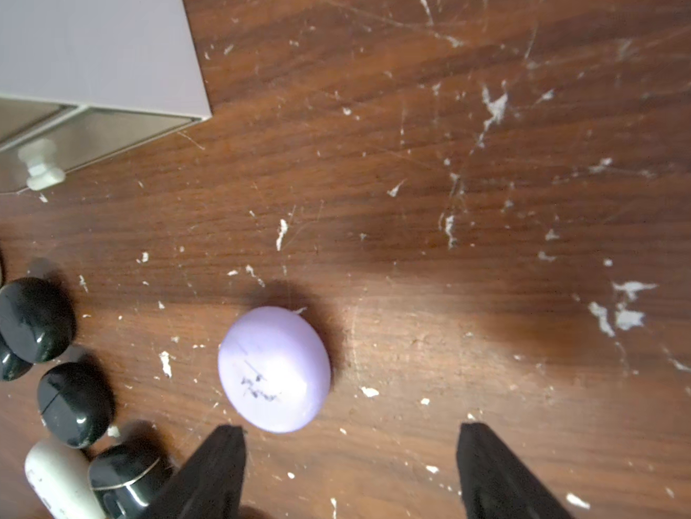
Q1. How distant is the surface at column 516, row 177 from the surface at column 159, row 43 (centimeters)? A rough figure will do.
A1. 13 cm

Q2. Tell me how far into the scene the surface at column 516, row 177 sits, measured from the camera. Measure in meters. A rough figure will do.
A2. 0.11 m

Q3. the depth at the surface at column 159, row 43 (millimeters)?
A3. 126 mm

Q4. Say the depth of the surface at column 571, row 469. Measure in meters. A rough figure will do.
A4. 0.13 m

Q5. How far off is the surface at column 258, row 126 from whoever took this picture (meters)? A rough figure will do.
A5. 0.14 m

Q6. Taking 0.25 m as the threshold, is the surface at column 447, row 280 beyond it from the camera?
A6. Nope

